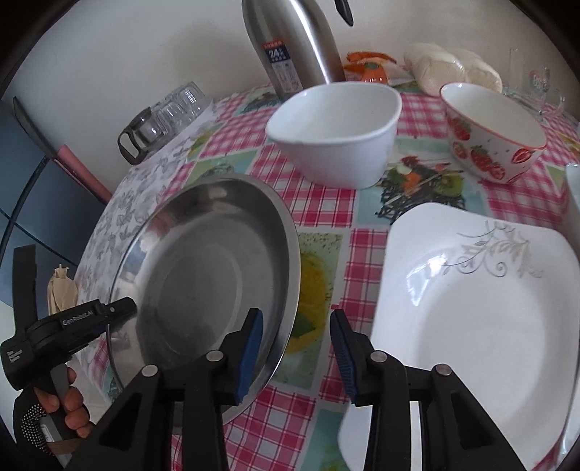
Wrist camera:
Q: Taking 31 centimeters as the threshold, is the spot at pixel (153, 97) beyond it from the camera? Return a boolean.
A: True
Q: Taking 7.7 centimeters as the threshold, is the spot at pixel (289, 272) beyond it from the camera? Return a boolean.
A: True
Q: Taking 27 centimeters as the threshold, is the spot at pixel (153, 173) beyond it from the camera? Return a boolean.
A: True
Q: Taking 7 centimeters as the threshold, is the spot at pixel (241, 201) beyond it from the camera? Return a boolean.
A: True
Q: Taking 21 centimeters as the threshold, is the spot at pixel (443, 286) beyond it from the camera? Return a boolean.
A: False
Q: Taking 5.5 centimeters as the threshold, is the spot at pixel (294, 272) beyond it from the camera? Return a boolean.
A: True
